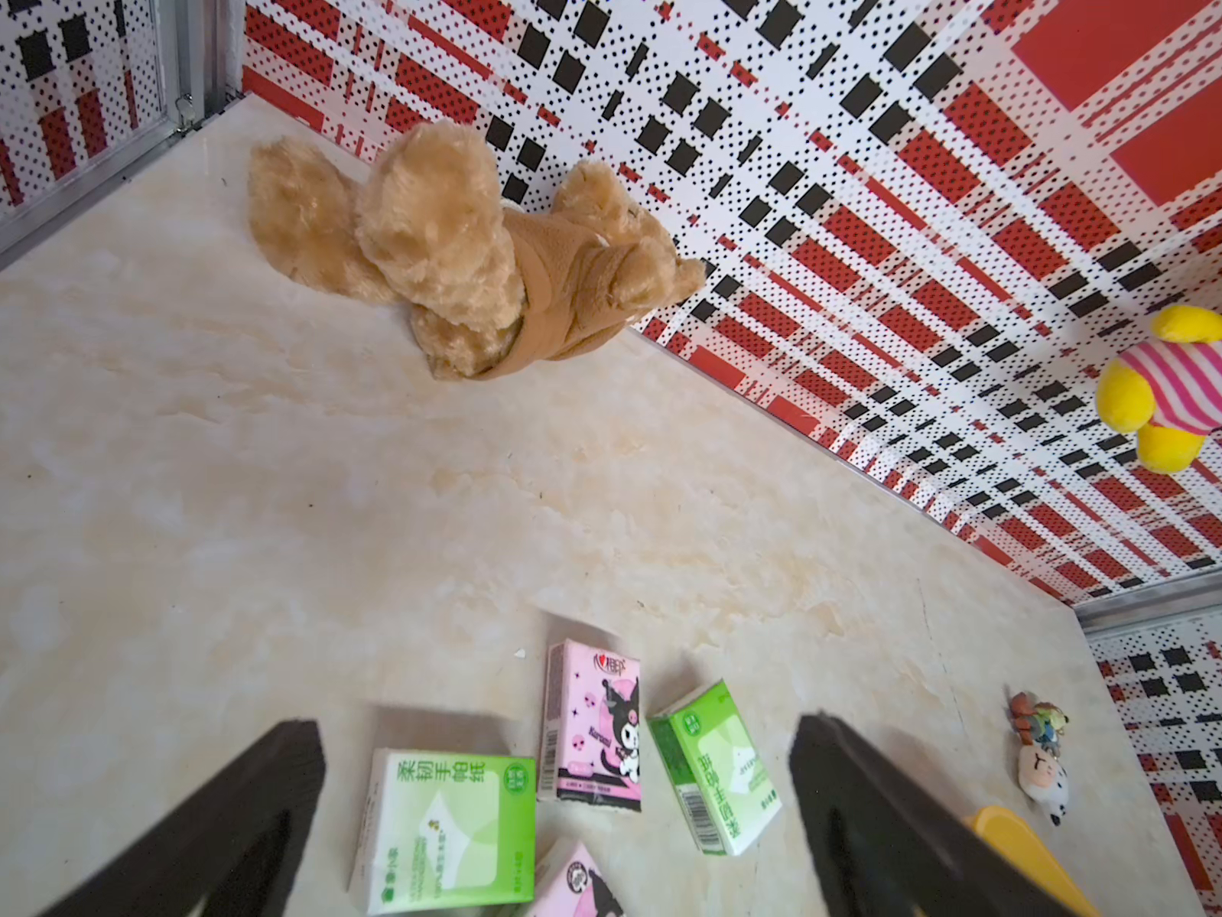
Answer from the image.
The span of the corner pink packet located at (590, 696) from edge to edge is 5.4 cm.
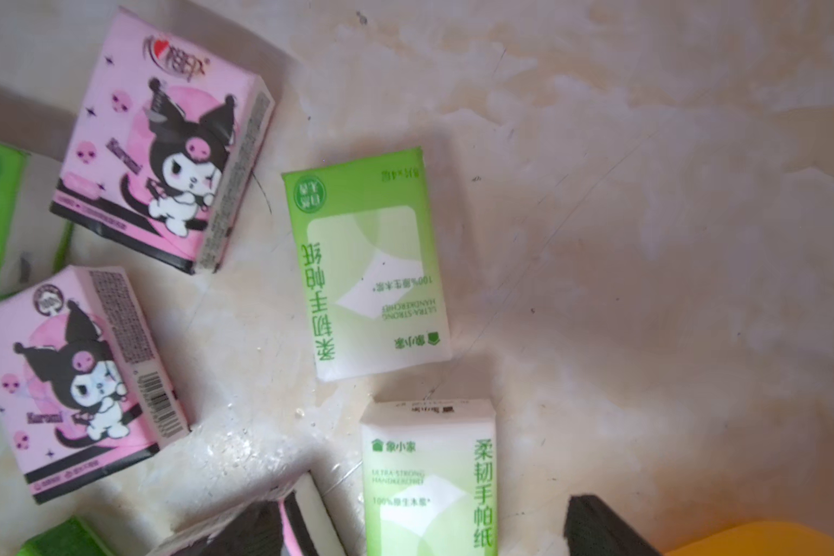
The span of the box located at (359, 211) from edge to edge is 5.0 cm.
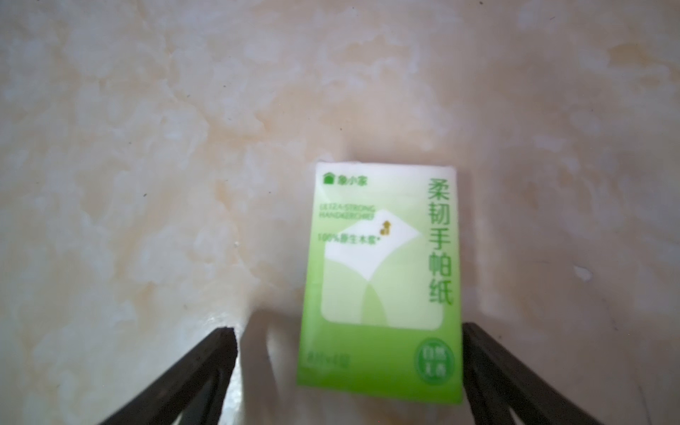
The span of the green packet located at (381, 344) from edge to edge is 4.9 cm.
